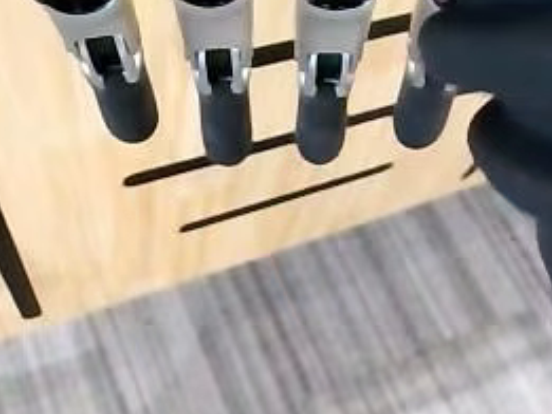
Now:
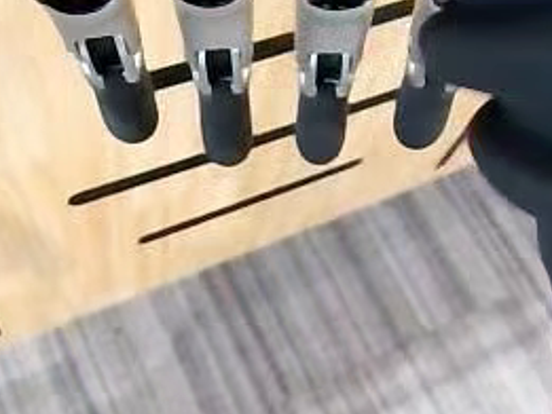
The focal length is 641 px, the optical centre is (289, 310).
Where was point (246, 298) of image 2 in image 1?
[272, 298]
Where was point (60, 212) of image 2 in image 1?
[114, 192]
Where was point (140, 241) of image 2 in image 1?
[181, 230]
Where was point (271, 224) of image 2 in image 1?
[301, 225]
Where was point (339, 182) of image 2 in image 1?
[365, 187]
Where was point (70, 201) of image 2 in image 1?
[125, 182]
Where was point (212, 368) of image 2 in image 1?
[237, 364]
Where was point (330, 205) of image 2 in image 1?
[356, 211]
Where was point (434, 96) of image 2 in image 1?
on the gripper
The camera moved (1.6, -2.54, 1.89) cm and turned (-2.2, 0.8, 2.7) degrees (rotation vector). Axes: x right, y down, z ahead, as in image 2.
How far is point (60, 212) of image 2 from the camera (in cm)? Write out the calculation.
Match in image 1: (114, 192)
Lens distortion: small
Without the rotation = (114, 192) rotated by (2.2, -0.8, -2.7) degrees = (97, 175)
Shift in x = 97 - 60 = 37 px
Pixels from centre = 97 - 289 = -192 px
Depth = (focal length * move right - pixels from centre * move ahead) / shift = (641 * 1.6 - (-192) * 1.89) / 37 = (1025.6 - (-362.88)) / 37 = 1388.48 / 37 = 37.5 cm
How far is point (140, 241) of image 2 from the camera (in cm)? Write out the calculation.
Match in image 1: (181, 230)
Lens distortion: small
Without the rotation = (181, 230) rotated by (2.2, -0.8, -2.7) degrees = (167, 210)
Shift in y = 210 - 241 = -31 px
Pixels from centre = 210 - 310 = -100 px
Depth = (focal length * move down - pixels from centre * move ahead) / shift = (641 * (-2.54) - (-100) * 1.89) / (-31) = (-1628.14 - (-189)) / (-31) = -1439.14 / (-31) = 46.4 cm
